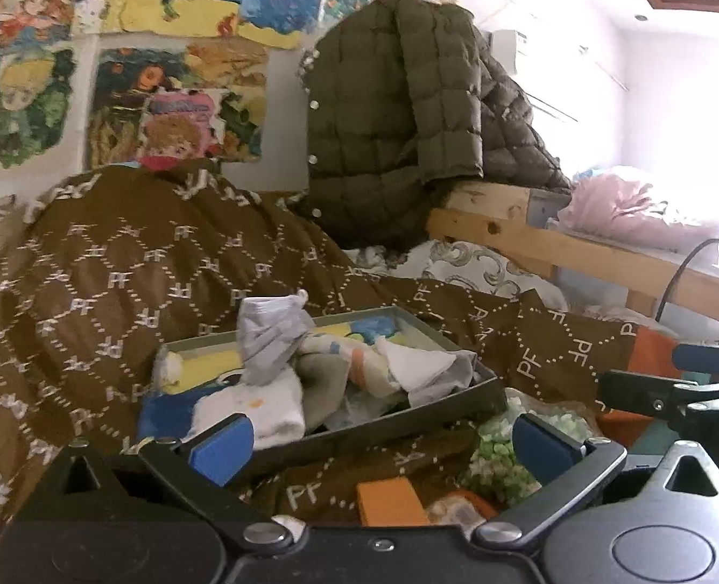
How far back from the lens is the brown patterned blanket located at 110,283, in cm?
Maybe 49.6 centimetres.
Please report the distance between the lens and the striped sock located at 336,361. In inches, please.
Close to 14.0 inches.
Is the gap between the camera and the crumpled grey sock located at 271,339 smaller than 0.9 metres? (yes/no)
yes
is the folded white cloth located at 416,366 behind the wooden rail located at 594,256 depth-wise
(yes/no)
no
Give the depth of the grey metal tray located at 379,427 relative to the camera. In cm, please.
The camera is 35.3 centimetres from the grey metal tray located at 379,427.
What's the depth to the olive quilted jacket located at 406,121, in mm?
Around 858 millimetres.
